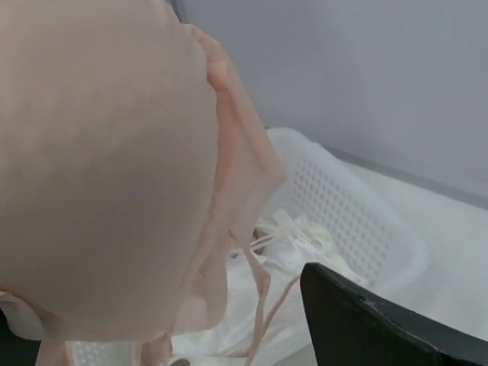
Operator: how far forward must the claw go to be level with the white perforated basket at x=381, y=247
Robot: ~0.168 m
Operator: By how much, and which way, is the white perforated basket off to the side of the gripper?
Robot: 0.202 m right
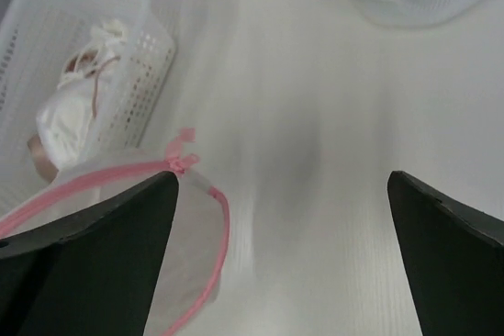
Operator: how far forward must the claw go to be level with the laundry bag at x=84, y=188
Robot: ~0.021 m
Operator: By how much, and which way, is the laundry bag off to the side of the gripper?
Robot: 0.110 m left
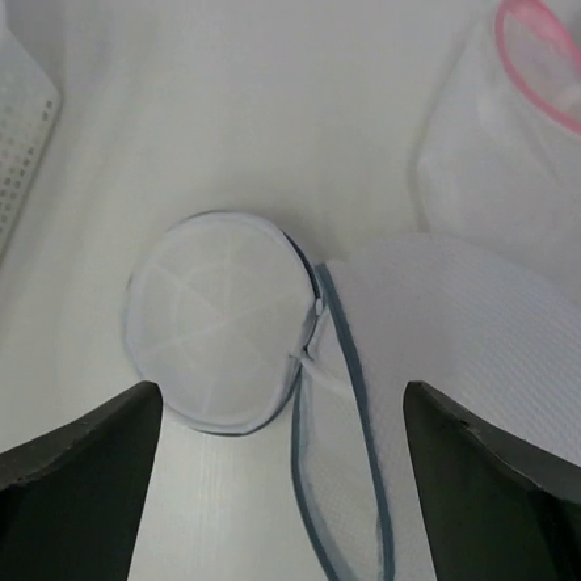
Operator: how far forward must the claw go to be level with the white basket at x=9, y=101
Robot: ~0.292 m
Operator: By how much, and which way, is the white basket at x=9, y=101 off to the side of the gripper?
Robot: 0.209 m left
